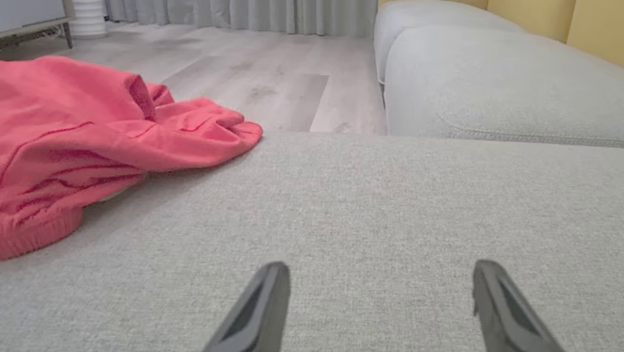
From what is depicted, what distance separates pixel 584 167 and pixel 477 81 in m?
0.45

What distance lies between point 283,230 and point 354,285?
0.230 ft

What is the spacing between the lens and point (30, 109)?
31.0 centimetres

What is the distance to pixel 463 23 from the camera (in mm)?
1620

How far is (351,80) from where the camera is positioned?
2404 mm

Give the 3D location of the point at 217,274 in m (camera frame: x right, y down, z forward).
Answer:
(-0.051, 0.054, 0.258)

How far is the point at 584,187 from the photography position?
34.3 centimetres

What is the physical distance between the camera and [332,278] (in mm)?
250

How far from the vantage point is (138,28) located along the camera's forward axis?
3.74 m

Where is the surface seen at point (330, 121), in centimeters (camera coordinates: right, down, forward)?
(7.4, -19.8, 176.5)

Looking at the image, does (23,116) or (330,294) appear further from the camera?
(23,116)

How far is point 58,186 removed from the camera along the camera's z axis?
0.30 m

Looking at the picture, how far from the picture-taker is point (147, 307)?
0.781ft

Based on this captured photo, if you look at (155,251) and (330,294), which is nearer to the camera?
(330,294)

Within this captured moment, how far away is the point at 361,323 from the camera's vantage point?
0.719 feet

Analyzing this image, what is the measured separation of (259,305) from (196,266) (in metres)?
0.18

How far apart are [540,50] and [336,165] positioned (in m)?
0.98

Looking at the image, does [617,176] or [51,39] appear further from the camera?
[51,39]

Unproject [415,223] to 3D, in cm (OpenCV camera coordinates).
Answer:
(6.9, 3.1, 29.6)

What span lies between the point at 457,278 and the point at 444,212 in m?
0.07

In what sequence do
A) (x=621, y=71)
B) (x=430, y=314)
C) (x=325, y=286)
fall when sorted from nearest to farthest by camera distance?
(x=430, y=314) → (x=325, y=286) → (x=621, y=71)

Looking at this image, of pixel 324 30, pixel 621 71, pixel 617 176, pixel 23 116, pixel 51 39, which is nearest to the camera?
pixel 23 116

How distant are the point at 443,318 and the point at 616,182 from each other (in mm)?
242
